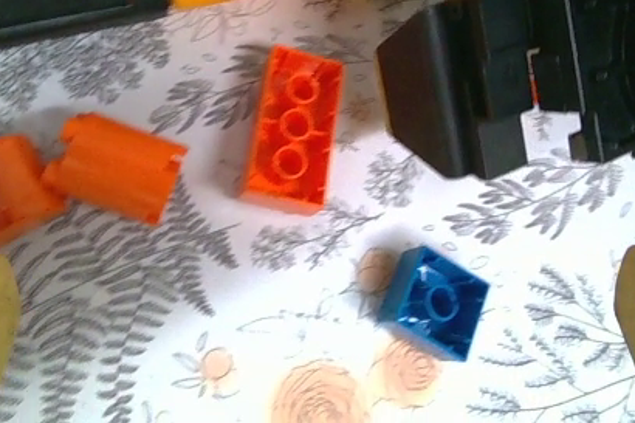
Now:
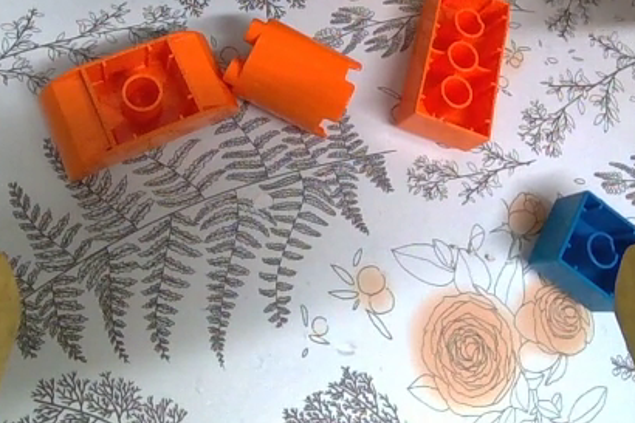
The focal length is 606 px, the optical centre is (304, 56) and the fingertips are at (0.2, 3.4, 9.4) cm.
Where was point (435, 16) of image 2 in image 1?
[266, 86]
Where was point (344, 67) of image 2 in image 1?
[169, 153]
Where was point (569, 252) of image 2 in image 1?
[408, 309]
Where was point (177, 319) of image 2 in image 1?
out of view
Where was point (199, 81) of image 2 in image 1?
[16, 188]
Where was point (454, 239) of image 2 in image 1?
[302, 307]
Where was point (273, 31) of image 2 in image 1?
[90, 128]
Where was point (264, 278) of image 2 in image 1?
[103, 379]
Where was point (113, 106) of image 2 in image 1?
out of view
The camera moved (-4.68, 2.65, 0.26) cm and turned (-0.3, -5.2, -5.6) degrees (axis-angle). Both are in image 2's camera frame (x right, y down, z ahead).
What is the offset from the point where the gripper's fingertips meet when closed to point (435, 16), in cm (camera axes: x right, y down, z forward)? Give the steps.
In image 1: (266, 86)
Lens distortion: small
Corrected for the turn = (266, 86) rotated by (0.3, 5.2, 5.6) degrees = (318, 82)
Shift in x = 318 - 435 = -117 px
Pixels from centre = 318 - 304 = 14 px
Depth = (focal length × move right - pixels from centre × move ahead) / shift = (606 × (-4.68) - 14 × 0.26) / (-117) = (-2836.08 - 3.64) / (-117) = -2839.72 / (-117) = 24.3 cm
Right of the camera = (x - centre x) × depth / focal length = (435 - 304) × 24.3 / 606 = 5.3 cm
Down from the camera = (y - centre y) × depth / focal length = (16 - 56) × 24.3 / 606 = -1.6 cm
Offset = (right, down, depth) - fingertips = (5.3, -1.6, 24.3) - (0.2, 3.4, 9.4) = (5.1, -5.0, 14.9) cm
Between the fingers? no
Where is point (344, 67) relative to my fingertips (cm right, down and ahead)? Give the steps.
In image 1: (169, 153)
Lens distortion: small
Corrected for the turn = (169, 153) rotated by (0.3, 5.2, 5.6) degrees = (217, 137)
Shift in x = 217 - 344 = -127 px
Pixels from centre = 217 - 304 = -87 px
Depth = (focal length × move right - pixels from centre × move ahead) / shift = (606 × (-4.68) - (-87) × 0.26) / (-127) = (-2836.08 - (-22.62)) / (-127) = -2813.46 / (-127) = 22.2 cm
Right of the camera = (x - centre x) × depth / focal length = (344 - 304) × 22.2 / 606 = 1.5 cm
Down from the camera = (y - centre y) × depth / focal length = (67 - 56) × 22.2 / 606 = 0.4 cm
Offset = (right, down, depth) - fingertips = (1.5, 0.4, 22.2) - (0.2, 3.4, 9.4) = (1.3, -3.0, 12.8) cm
Between the fingers? no
